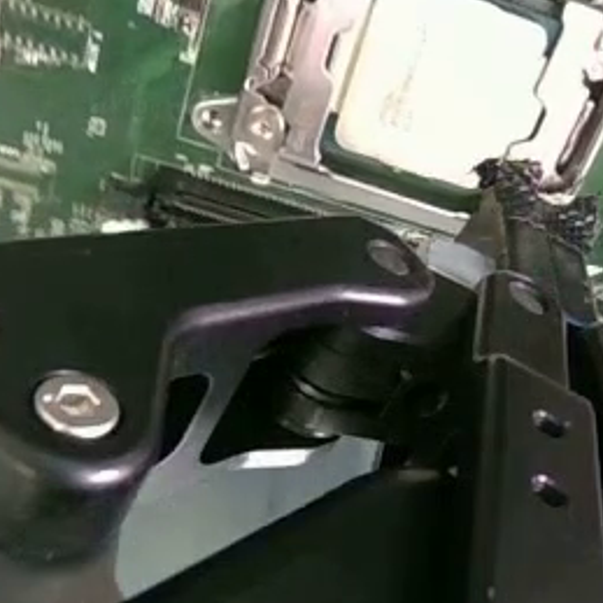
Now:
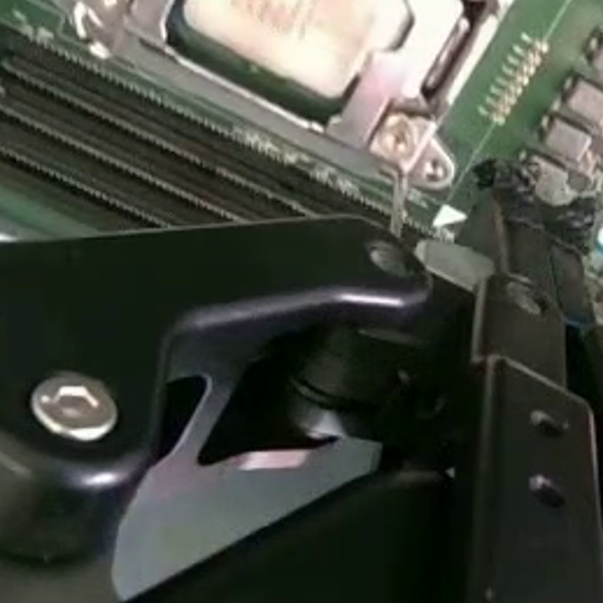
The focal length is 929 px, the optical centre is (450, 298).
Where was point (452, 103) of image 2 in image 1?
[585, 175]
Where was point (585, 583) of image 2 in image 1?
on the gripper
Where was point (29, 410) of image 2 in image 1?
on the gripper
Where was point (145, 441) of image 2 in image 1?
on the gripper
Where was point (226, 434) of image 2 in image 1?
on the gripper
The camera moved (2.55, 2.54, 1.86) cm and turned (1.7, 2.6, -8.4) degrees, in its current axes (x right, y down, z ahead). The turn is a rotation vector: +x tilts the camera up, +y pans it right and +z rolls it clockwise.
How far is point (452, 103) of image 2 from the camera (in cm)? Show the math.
Same point in image 1: (585, 175)
Lens distortion: small
With the camera's turn undone = (585, 175) rotated by (-1.7, -2.6, 8.4) degrees = (556, 221)
Shift in y = 221 - 103 = 118 px
Pixels from centre = 221 - 298 = -77 px
Depth = (focal length * move down - pixels from centre * move ahead) / shift = (929 * 2.54 - (-77) * 1.86) / 118 = (2359.66 - (-143.22)) / 118 = 2502.88 / 118 = 21.2 cm
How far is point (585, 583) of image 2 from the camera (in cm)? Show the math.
Same point in image 1: it moves with the camera, so can't triangulate
Depth: about 7.4 cm
